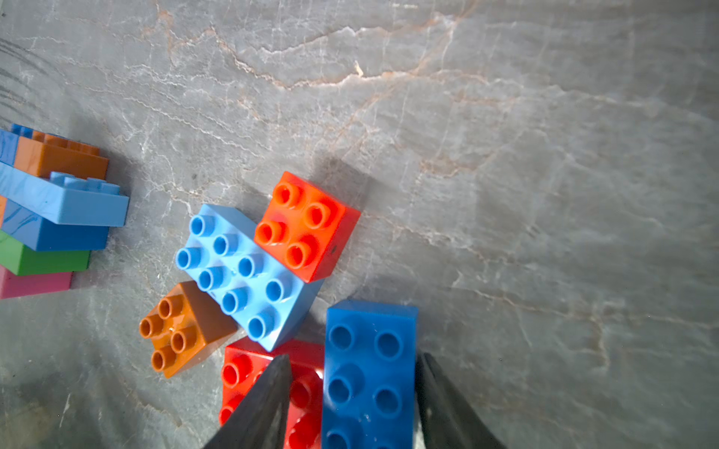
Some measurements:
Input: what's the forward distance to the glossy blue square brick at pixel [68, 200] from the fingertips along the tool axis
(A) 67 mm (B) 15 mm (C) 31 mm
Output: A
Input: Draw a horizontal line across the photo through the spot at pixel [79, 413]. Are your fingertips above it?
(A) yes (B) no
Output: A
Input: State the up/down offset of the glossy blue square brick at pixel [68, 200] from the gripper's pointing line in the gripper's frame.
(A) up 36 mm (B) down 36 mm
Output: A
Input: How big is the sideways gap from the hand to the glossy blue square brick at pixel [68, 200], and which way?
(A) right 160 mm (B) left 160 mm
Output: B
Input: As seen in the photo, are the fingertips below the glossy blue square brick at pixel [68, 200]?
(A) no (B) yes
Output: B
